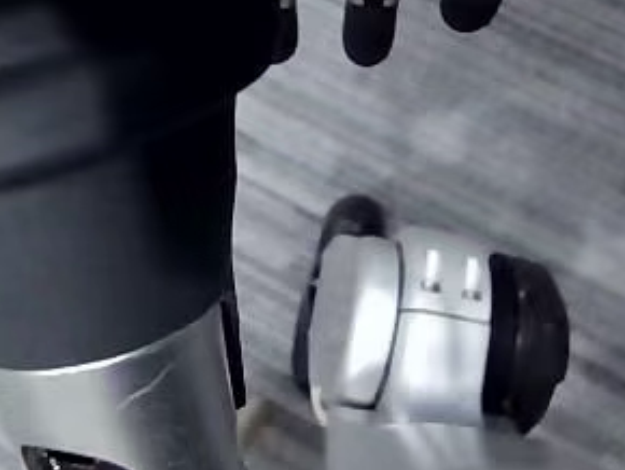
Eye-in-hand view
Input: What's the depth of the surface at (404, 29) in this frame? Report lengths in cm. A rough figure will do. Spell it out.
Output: Fifty-seven centimetres.
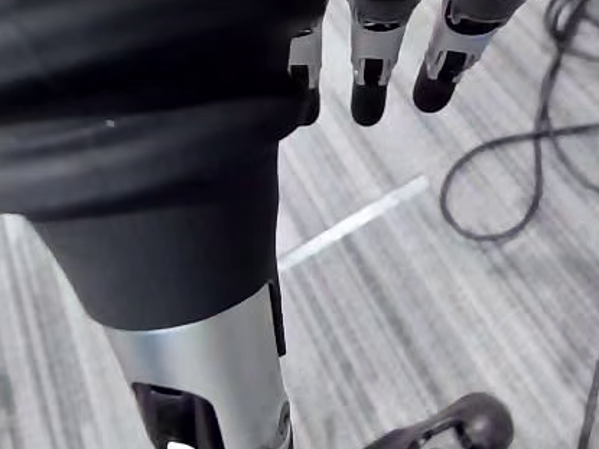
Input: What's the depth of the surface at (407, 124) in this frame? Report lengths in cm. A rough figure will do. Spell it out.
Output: Fifty-five centimetres.
